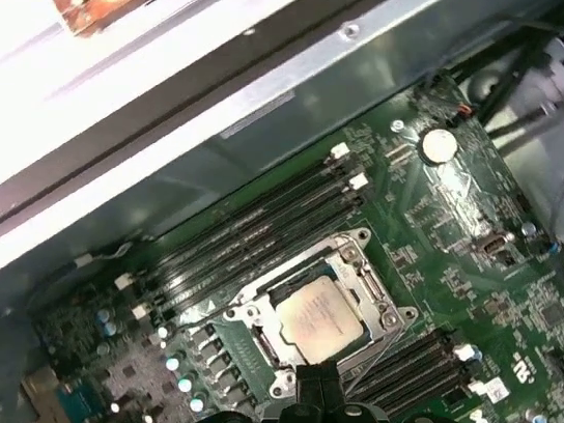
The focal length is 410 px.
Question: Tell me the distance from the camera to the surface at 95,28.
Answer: 280 mm

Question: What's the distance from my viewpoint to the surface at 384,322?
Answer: 240 mm

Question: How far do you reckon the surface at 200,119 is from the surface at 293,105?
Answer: 63 mm

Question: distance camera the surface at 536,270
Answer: 241 mm

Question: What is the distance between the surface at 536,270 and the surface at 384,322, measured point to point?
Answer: 98 mm

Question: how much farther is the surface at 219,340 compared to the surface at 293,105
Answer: 93 mm

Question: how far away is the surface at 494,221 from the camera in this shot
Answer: 244 mm

